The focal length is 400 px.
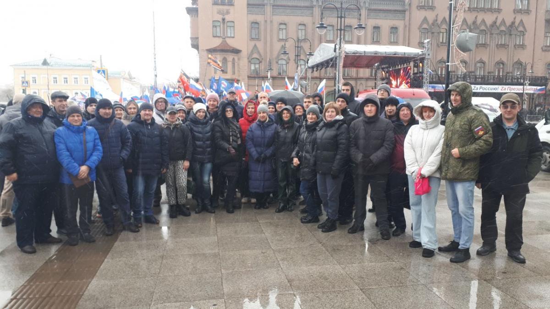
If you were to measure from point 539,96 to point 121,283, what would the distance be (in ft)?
175

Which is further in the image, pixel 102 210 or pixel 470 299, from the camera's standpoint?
pixel 102 210

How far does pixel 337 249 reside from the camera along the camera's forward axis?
5.27m

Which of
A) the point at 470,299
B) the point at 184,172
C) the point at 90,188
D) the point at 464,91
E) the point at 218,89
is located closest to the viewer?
the point at 470,299

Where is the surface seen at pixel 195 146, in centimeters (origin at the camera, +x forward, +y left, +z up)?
(704, 139, 14)

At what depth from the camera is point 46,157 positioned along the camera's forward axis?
5.29 m

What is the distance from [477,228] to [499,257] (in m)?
1.34

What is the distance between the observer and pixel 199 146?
7.02m

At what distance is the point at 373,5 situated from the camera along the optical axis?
4875cm

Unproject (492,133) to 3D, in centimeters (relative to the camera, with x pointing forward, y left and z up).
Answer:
(455, -245, 24)

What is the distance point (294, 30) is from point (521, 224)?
45.8 m

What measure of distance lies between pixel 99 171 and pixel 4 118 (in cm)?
191

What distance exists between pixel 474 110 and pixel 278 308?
312cm

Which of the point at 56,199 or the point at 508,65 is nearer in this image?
the point at 56,199

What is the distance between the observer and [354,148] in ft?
18.9

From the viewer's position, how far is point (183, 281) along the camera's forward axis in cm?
429

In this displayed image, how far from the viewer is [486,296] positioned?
387 centimetres

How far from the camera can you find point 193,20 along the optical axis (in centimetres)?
4884

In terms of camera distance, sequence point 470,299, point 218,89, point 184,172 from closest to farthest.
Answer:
point 470,299, point 184,172, point 218,89

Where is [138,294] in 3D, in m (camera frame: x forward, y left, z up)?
(4.02, 1.36, -1.39)

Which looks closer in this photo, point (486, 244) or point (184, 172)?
point (486, 244)

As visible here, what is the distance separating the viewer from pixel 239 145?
24.0ft

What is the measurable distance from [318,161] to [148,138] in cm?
269
